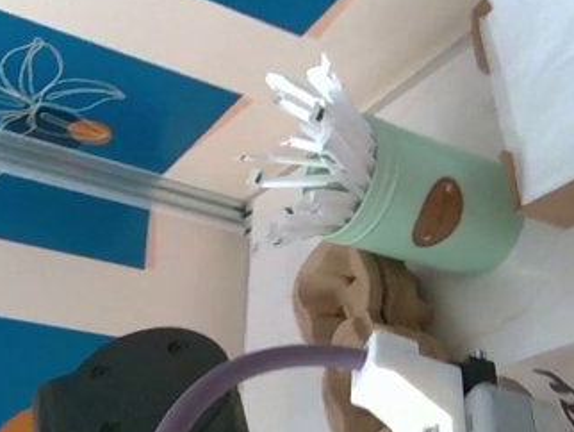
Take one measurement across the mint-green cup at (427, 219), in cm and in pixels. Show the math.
True size ~ 9.4 cm
Edge pixels: (413, 260), (452, 149)
Apparent size = sqrt((452 - 413)**2 + (260 - 149)**2) = 118 px
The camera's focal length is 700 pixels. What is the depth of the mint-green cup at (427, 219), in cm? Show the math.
Distance from the camera = focal length * true size / apparent size = 700 * 9.4 / 118 = 55.8 cm
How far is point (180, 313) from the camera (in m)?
1.05
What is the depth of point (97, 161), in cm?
101.7
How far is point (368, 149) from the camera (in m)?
0.52
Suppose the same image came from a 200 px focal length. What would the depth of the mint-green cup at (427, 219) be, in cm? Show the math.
Distance from the camera = focal length * true size / apparent size = 200 * 9.4 / 118 = 15.9 cm
